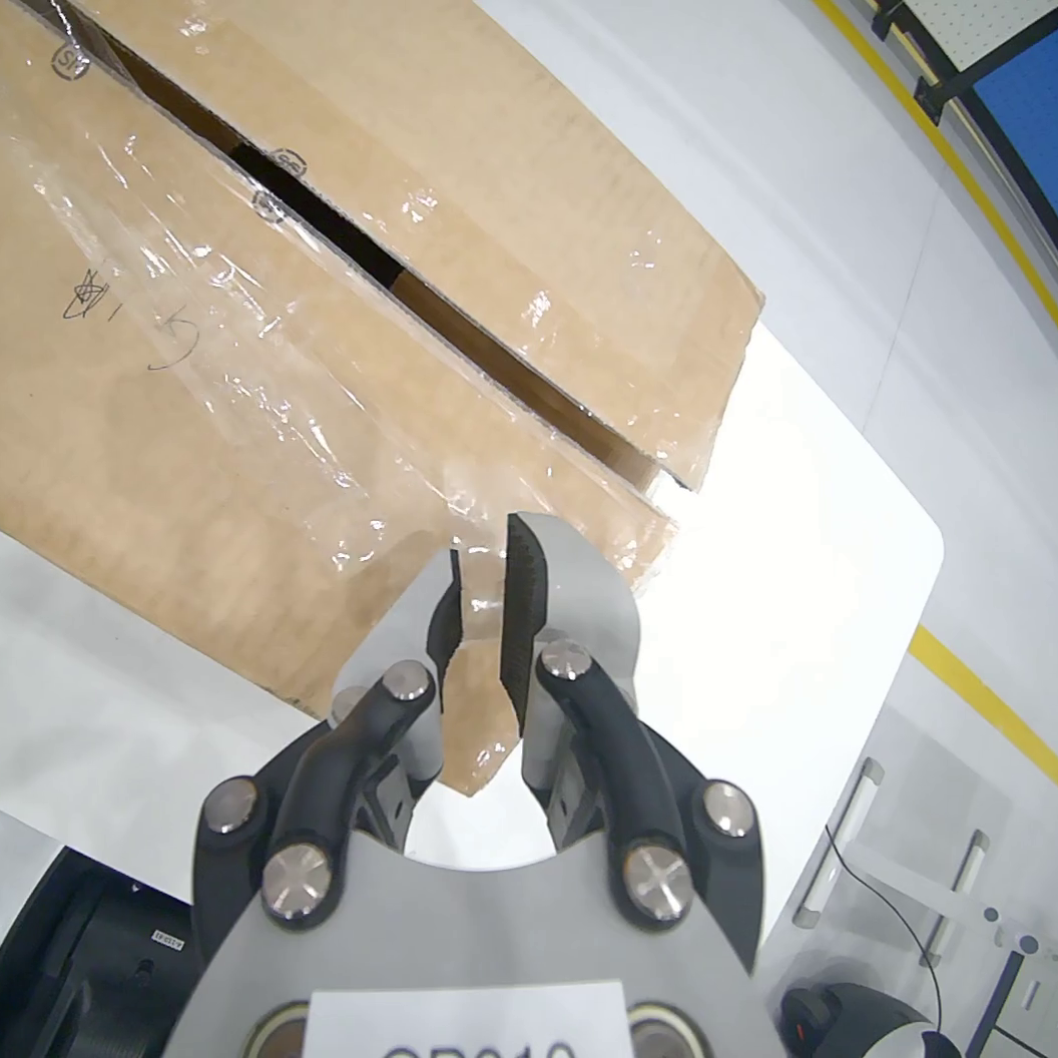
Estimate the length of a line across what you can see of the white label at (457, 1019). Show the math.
True size ≈ 3.3 cm
Edge pixels: (308, 1019), (626, 1019)
Size in the image = 626 − 308 = 318 px
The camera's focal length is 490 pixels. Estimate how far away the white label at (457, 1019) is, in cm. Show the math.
Distance from the camera = focal length × true size / size in the image = 490 × 3.3 / 318 = 5.1 cm
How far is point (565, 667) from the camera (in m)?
0.08
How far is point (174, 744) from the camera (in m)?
0.28
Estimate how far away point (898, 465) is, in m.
1.41
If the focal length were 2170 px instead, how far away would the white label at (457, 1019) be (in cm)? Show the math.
Distance from the camera = focal length × true size / size in the image = 2170 × 3.3 / 318 = 22.5 cm
